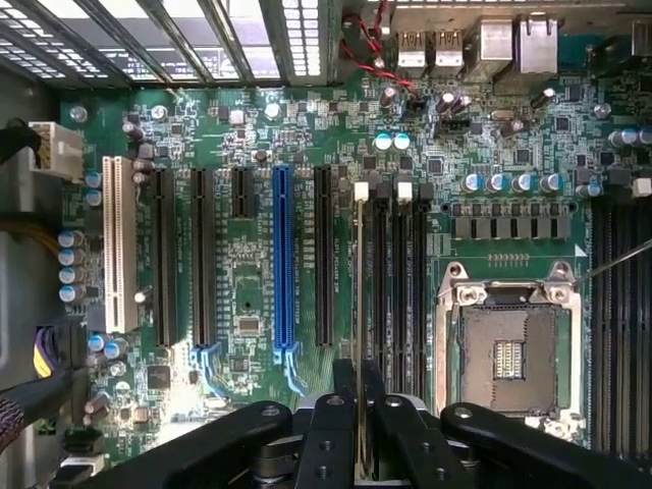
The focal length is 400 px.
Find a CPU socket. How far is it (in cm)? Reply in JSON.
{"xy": [509, 358], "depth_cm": 20.7}
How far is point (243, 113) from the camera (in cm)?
20.5
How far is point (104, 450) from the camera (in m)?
0.21
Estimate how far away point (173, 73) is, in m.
0.19
